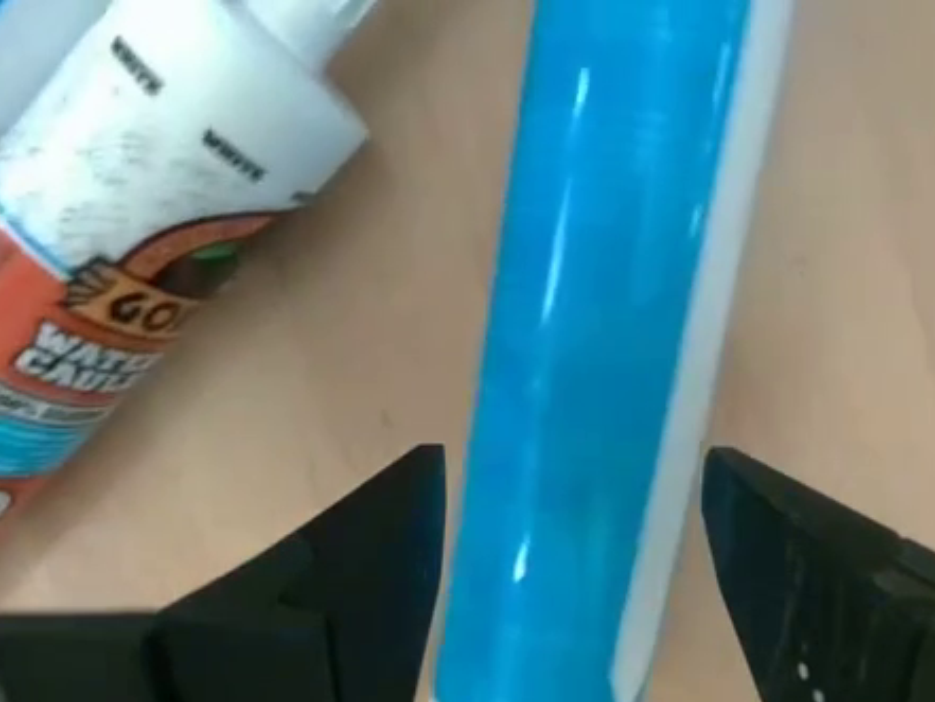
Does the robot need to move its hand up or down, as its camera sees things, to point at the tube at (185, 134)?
Camera frame says up.
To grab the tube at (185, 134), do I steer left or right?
From what I can see, left.
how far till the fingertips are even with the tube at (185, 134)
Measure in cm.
About 3.5 cm along the axis.
